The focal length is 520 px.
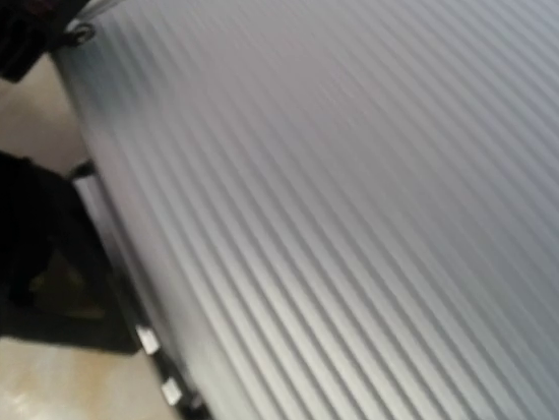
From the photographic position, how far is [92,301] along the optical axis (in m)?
0.196

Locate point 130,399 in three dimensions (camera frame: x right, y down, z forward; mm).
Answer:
(-54, 69, 178)

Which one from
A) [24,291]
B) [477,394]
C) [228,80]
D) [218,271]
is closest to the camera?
[477,394]

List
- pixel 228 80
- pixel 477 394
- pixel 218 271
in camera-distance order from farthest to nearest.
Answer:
pixel 228 80 > pixel 218 271 > pixel 477 394

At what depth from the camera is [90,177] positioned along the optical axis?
15.1cm

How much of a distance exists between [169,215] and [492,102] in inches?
3.56

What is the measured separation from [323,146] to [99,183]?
0.068 meters

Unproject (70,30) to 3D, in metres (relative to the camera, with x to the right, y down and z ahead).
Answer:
(-0.075, -0.065, 0.173)

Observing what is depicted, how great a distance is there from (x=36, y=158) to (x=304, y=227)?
16.6 centimetres

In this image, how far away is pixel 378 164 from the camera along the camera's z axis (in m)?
0.129

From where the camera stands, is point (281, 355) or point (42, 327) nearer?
point (281, 355)

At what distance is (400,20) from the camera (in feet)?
0.481

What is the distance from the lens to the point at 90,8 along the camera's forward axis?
0.177 m

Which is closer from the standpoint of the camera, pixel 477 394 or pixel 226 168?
pixel 477 394

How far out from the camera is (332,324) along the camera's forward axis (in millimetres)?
115

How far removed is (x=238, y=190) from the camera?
13.3cm

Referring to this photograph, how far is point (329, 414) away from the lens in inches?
4.22

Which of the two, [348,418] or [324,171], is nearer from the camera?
[348,418]

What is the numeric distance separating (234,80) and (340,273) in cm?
6.6

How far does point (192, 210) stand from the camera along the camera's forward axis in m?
0.134

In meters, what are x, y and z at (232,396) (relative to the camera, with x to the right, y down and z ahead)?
(-0.011, 0.042, 0.113)

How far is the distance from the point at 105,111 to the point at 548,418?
145mm

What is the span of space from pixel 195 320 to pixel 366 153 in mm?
60
